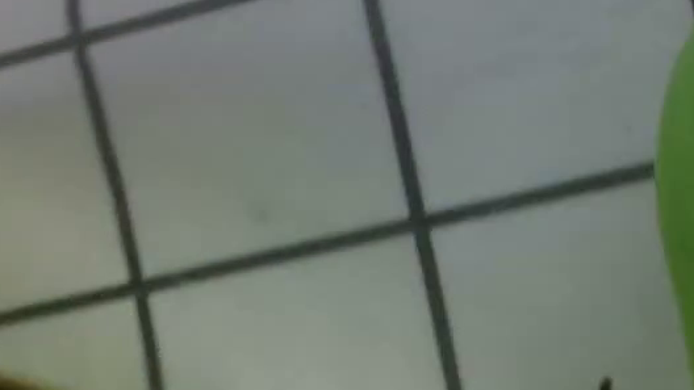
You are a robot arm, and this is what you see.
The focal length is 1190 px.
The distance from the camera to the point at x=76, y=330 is 21.8 cm.
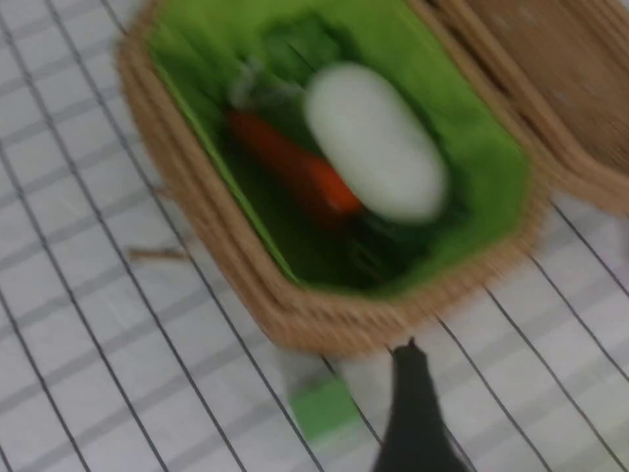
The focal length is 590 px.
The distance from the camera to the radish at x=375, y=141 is 36.2 cm.
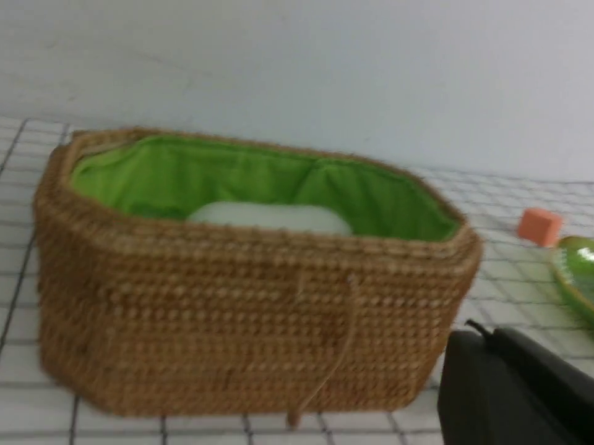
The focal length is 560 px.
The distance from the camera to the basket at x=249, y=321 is 28.3 cm.
